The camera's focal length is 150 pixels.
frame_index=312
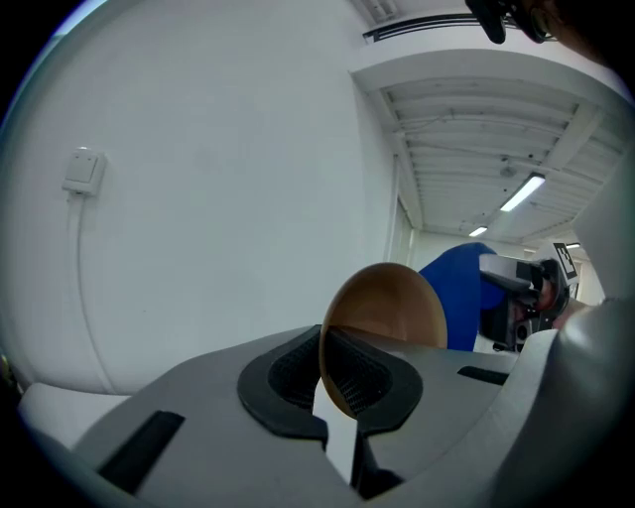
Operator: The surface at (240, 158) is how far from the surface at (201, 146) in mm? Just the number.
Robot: 109
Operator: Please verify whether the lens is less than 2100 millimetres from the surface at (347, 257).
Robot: yes
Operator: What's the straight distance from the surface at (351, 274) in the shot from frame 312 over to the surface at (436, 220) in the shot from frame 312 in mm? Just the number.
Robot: 4513
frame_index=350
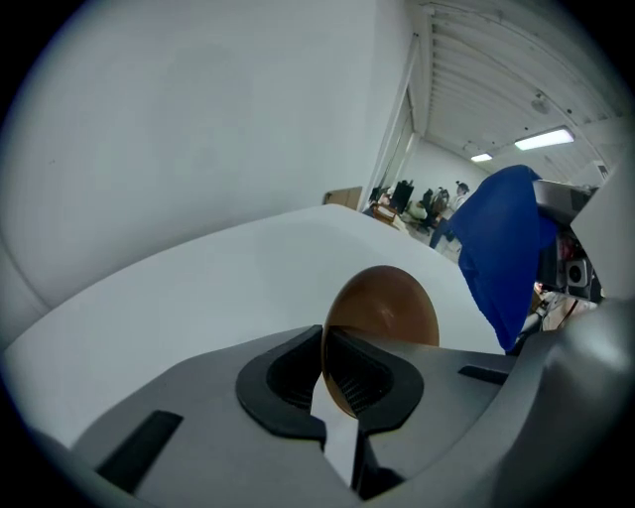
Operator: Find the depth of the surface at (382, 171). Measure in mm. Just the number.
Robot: 2398
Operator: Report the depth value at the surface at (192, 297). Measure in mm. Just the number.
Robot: 155
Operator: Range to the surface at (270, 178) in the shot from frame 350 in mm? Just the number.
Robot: 439
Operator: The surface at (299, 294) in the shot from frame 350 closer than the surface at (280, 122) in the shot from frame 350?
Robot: yes
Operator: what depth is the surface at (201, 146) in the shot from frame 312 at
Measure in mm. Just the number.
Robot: 264
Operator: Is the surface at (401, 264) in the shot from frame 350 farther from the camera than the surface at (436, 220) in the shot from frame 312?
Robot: no
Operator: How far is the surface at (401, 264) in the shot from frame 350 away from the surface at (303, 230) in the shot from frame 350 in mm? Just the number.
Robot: 241
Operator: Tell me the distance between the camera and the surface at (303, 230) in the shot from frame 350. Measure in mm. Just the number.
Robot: 343
